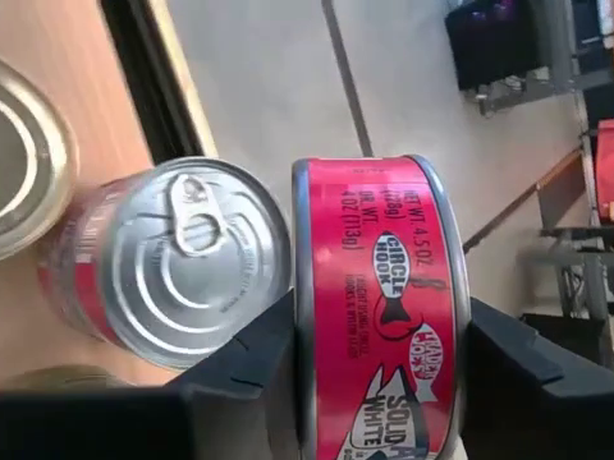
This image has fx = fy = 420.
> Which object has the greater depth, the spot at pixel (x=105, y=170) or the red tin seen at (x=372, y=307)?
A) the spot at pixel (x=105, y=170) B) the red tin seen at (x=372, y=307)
A) the spot at pixel (x=105, y=170)
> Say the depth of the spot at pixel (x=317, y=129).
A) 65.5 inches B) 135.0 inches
A) 65.5 inches
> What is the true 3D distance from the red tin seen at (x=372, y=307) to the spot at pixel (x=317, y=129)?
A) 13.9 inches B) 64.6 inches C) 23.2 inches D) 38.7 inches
B) 64.6 inches
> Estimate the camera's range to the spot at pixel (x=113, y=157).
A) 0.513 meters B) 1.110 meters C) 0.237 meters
C) 0.237 meters
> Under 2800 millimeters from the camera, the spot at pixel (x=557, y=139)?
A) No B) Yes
A) No
